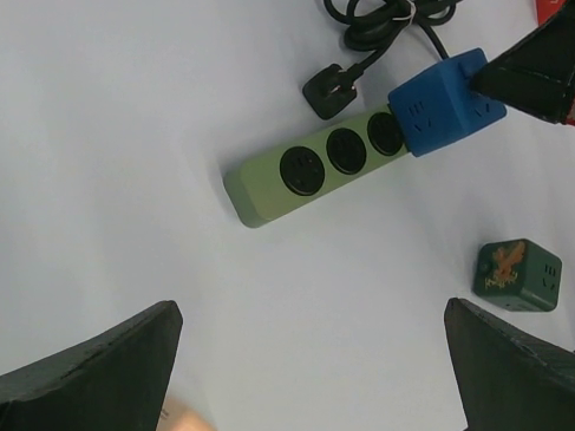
To grab the dark green cube adapter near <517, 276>, should the gripper move toward the left or right side of the image?
Answer:
right
Cropping away the lower part of the picture bit by bit, which of the blue cube near <436, 108> or the dark green cube adapter is the last to remain?
Answer:
the blue cube
If every pixel's x is replaced by image width minus x, does the plug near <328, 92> then sit to the right or left of the dark green cube adapter?
Answer:
right
Which direction, right or left, in the image should the blue cube near <436, 108> be carried to place it onto the plug?
Answer:
left
To slide the blue cube near <436, 108> toward the centre of the photo, which side of it should I push, right or left?
Answer:
right
